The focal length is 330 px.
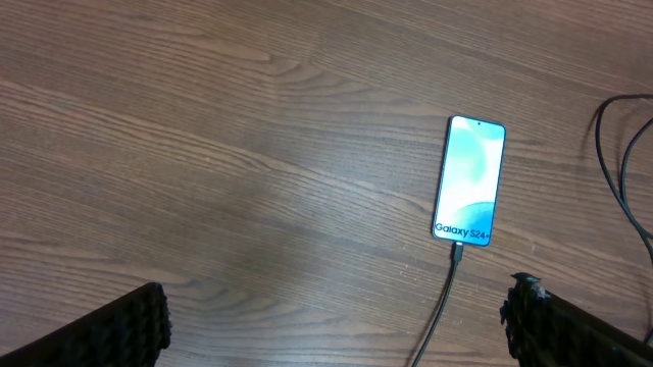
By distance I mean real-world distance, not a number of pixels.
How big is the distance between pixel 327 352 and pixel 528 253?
0.933 feet

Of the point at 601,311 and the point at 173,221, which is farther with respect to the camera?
the point at 601,311

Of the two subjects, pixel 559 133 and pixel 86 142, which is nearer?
pixel 86 142

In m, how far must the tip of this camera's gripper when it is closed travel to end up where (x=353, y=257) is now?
0.314

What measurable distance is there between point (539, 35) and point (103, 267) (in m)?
0.623

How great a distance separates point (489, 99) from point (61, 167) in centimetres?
52.8

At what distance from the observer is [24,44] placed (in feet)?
1.246

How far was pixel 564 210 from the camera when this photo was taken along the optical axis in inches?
17.10

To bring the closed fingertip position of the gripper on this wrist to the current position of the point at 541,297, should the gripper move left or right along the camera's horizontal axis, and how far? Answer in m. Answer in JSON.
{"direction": "right", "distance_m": 0.055}

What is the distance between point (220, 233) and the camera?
0.389m

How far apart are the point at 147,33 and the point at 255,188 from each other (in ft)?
0.744

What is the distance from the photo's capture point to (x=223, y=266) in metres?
0.387

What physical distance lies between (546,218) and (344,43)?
347mm

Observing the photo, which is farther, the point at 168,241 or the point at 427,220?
the point at 427,220

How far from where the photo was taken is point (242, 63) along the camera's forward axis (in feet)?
1.322

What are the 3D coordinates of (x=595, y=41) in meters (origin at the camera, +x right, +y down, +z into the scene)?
(0.371, -0.198, 0.455)

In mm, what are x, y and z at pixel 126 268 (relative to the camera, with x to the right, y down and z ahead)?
(-230, 97, 376)

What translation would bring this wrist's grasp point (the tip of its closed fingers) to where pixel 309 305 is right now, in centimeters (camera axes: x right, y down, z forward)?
(-2.0, 11.1, 29.9)

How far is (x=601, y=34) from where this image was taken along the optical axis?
456 mm

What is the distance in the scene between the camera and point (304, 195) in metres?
0.401

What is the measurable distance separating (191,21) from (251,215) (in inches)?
9.70

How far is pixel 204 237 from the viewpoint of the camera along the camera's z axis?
387 millimetres

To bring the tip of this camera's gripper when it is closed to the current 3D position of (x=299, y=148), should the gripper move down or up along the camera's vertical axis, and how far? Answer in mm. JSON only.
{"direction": "up", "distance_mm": 77}

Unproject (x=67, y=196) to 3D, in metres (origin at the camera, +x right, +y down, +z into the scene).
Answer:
(-0.296, 0.014, 0.374)

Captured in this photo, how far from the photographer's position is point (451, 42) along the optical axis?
433 millimetres
